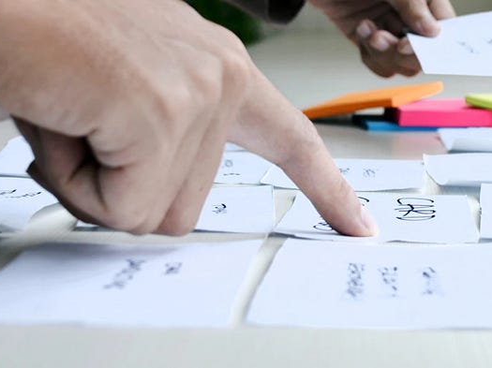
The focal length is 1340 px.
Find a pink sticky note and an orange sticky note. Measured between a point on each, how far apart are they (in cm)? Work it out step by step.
Pink sticky note: pixel (448, 114), depth ≈ 70.0 cm
Orange sticky note: pixel (374, 98), depth ≈ 70.0 cm
Difference across the image ≈ 3.9 cm
Depth difference = 70.0 - 70.0 = 0.0 cm
Straight-line distance = sqrt(difference across the image^2 + depth difference^2) = sqrt(3.9^2 + 0.0^2) = 3.9 cm
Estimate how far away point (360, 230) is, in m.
0.45
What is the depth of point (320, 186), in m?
0.44
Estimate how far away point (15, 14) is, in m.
0.37
